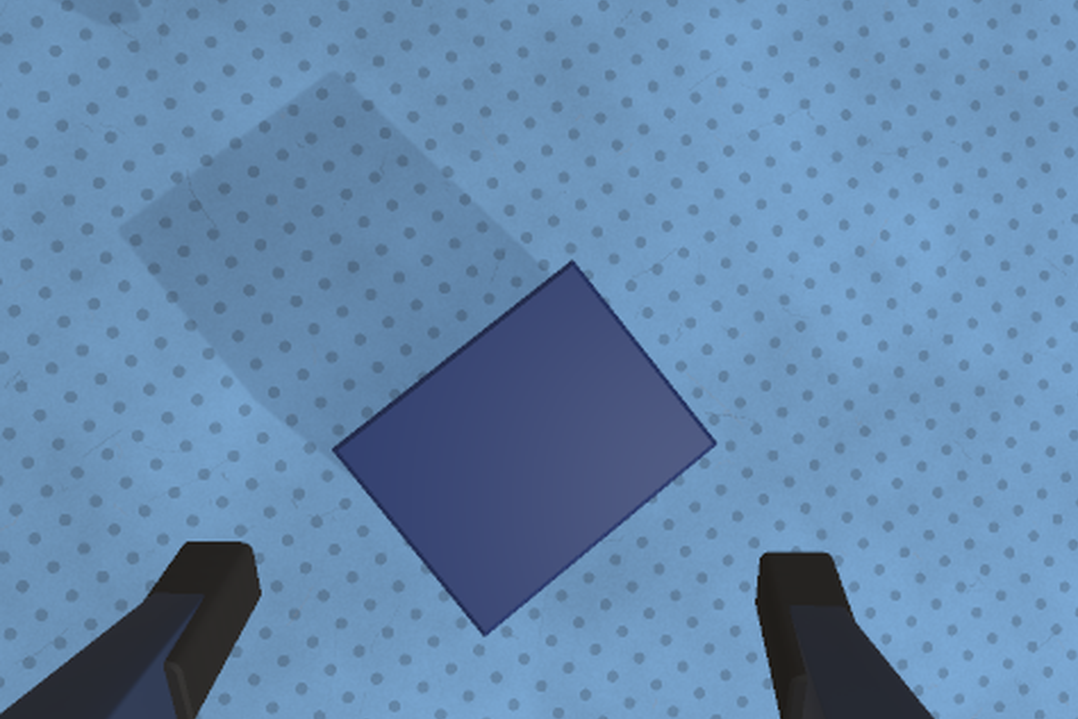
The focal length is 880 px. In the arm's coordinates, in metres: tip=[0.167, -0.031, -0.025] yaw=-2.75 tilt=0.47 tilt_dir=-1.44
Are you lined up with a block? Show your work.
Block: pixel (526, 447)
Going straight down, the gripper lands at: (501, 514)
Error right in the image: about 0.006 m
Error up in the image: about 0.014 m
Image right, in the arm's axes = (cos(yaw), sin(yaw)) = (cos(-2.75), sin(-2.75)) = (-0.924, -0.382)
Image up, in the arm's axes = (-sin(yaw), cos(yaw)) = (0.382, -0.924)
Move = error right * image right + error up * image up = 0.006 * (-0.924, -0.382) + 0.014 * (0.382, -0.924) = (0.000, -0.015) m
Target = tip + move = (0.167, -0.031) + (0.000, -0.015) = (0.167, -0.046) m
Length of the move = sqrt(0.000^2 + (-0.015)^2) = 0.015 m
Lined up (within 0.02 m)? 0.015 < 0.02, so yes
